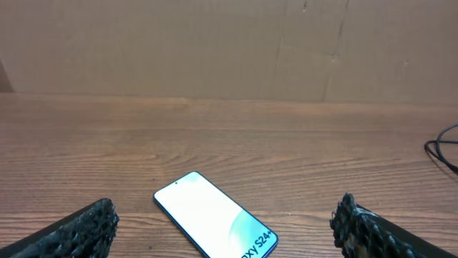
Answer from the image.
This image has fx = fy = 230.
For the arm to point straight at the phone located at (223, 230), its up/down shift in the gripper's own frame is 150 millimeters down.
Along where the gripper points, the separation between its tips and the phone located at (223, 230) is 118 millimeters.
